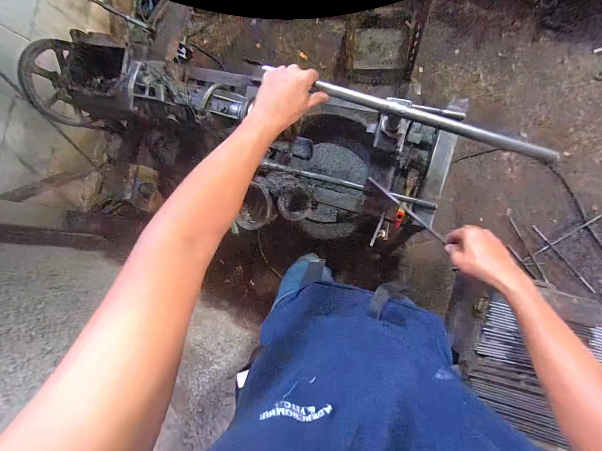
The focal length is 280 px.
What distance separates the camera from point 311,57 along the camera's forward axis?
141.4 centimetres

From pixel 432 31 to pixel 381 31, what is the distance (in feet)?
0.730

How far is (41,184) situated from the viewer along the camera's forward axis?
1403 mm

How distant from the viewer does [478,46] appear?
1230 mm

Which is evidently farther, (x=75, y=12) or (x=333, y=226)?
(x=75, y=12)

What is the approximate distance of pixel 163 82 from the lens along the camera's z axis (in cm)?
66.0

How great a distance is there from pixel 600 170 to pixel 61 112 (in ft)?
6.250

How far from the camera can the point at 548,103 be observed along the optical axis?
3.872ft

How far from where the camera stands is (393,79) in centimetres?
130.4

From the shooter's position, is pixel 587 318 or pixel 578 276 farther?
pixel 578 276

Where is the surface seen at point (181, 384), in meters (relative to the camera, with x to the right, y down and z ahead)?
(-0.339, 0.451, 0.784)

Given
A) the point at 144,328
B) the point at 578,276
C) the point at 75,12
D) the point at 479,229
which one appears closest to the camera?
the point at 144,328

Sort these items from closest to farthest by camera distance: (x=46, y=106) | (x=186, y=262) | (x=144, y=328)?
(x=144, y=328)
(x=186, y=262)
(x=46, y=106)

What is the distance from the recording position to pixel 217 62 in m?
1.476

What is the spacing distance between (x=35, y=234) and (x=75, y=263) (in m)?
0.184

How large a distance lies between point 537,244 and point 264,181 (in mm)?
1192

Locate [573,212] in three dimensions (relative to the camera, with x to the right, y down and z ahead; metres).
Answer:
(1.111, -0.053, 1.128)

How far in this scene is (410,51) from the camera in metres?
1.235

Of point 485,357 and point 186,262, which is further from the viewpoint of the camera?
point 485,357

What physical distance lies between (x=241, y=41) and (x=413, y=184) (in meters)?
1.319

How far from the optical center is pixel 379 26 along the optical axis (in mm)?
1229

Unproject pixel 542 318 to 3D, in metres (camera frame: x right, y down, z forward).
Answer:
(0.313, 0.121, 0.359)

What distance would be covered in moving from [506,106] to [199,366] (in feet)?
5.290
